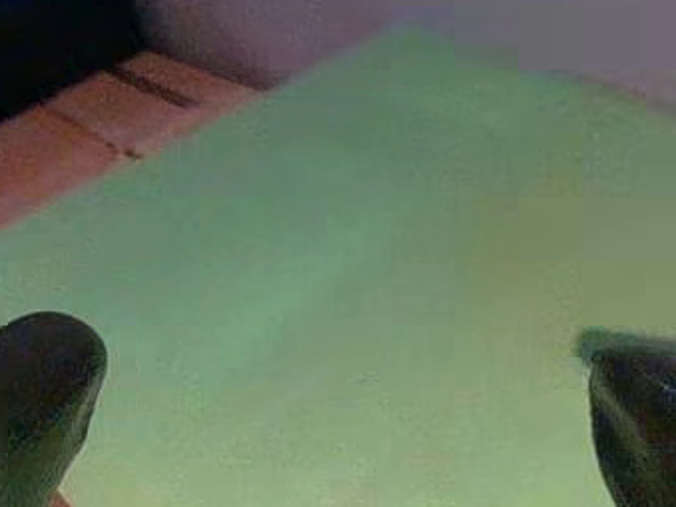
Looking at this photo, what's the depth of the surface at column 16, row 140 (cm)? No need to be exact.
83 centimetres

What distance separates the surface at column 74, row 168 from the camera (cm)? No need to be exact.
78 centimetres

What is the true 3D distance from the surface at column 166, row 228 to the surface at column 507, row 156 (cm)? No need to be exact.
23 centimetres

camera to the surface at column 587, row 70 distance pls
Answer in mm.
594 millimetres

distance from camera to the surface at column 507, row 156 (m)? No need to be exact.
0.55 metres

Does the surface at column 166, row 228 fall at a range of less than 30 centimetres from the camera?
No

